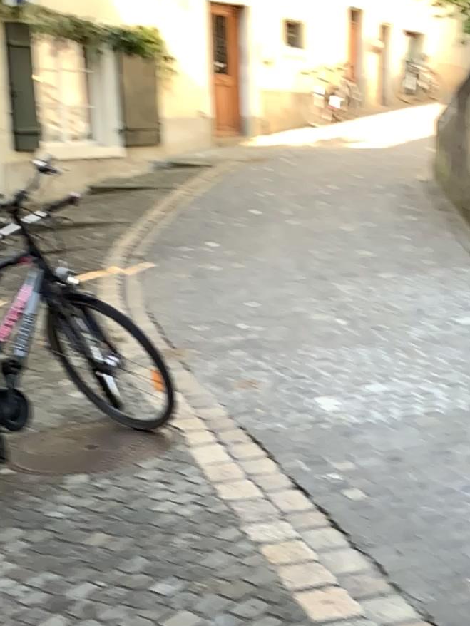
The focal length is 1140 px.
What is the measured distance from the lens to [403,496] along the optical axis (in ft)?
13.0

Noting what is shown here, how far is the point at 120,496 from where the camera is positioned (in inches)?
163

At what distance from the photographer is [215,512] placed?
12.8ft

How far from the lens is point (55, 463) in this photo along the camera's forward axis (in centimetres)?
455
